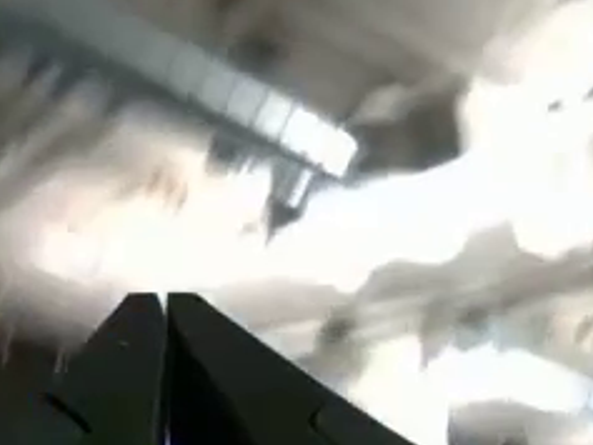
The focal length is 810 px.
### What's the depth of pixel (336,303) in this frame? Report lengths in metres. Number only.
2.595

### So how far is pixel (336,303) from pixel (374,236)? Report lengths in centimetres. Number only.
40.8

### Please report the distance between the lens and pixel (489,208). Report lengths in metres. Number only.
2.161

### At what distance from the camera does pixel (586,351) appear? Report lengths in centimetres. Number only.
295.9

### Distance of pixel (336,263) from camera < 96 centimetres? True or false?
false

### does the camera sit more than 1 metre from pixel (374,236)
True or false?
true

